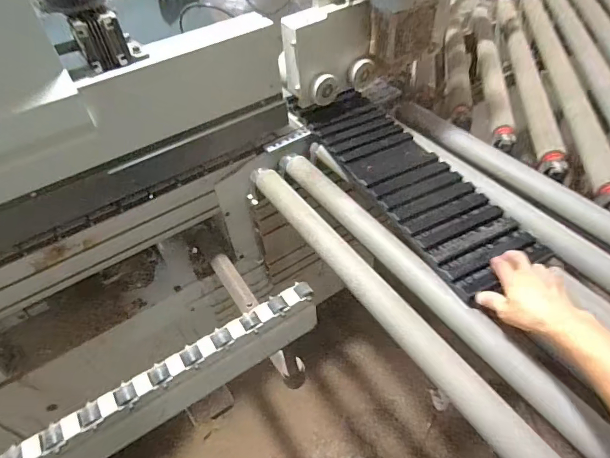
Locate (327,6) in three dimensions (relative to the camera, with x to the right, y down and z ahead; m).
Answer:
(0.045, -0.451, 0.829)

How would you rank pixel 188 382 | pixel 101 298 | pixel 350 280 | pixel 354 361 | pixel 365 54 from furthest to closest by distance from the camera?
pixel 354 361 > pixel 101 298 > pixel 365 54 > pixel 350 280 > pixel 188 382

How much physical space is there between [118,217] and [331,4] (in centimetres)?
62.8

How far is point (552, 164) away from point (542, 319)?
18.67 inches

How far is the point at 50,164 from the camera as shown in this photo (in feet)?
2.419

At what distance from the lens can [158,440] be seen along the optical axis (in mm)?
1350

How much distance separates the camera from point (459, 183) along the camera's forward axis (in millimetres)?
787

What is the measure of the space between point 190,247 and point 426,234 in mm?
703

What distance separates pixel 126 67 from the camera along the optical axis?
2.351 ft

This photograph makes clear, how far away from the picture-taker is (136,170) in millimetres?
834

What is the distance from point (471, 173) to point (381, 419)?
955 millimetres

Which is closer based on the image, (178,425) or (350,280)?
(350,280)

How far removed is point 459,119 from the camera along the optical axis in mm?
1018

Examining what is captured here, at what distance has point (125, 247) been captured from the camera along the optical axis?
918mm

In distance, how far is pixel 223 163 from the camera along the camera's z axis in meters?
0.940

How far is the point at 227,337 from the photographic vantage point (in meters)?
0.624

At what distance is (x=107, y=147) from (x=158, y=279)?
451mm

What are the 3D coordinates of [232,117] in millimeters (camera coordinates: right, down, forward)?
(-157, -240, 881)

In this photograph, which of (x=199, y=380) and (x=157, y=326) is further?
(x=157, y=326)

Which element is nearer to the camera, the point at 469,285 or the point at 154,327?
the point at 469,285

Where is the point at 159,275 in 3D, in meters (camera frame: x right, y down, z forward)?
(-0.397, 0.127, 1.114)

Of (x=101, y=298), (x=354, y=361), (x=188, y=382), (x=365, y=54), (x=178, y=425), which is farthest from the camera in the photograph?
(x=354, y=361)

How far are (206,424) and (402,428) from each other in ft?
2.169
